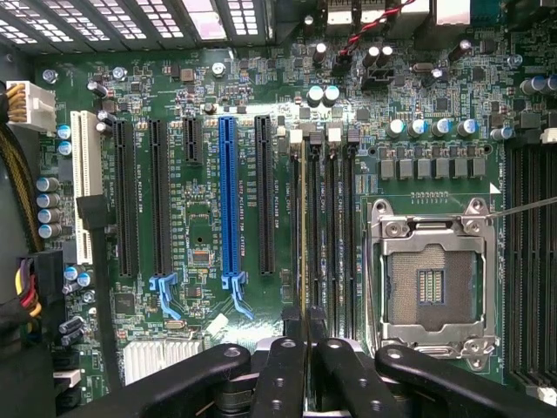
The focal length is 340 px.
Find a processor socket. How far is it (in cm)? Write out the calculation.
Location: (431, 282)
Opposite edges: (366, 286), (494, 284)
Apparent span = √((494 - 366)² + (286 - 284)²) = 128 px
Actual span ≈ 7.6 cm
Distance = focal length × actual span / apparent span = 340 × 7.6 / 128 = 20.2 cm
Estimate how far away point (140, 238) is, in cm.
20.5
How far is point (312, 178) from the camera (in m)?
0.199
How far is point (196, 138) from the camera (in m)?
0.196
